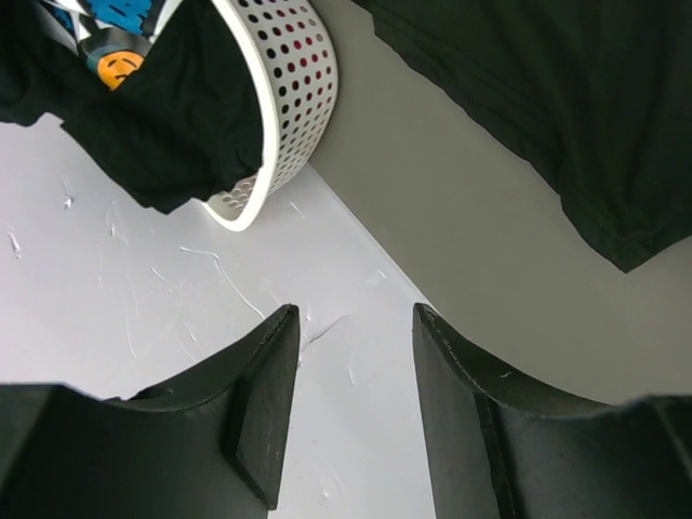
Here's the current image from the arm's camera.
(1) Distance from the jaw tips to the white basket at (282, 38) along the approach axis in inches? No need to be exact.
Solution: 8 inches
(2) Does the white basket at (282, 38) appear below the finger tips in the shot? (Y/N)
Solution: N
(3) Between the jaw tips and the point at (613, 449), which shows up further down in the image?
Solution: the point at (613, 449)
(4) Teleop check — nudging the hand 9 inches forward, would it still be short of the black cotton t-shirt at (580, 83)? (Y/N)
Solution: N
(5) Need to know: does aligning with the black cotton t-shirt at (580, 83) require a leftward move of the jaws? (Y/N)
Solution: N
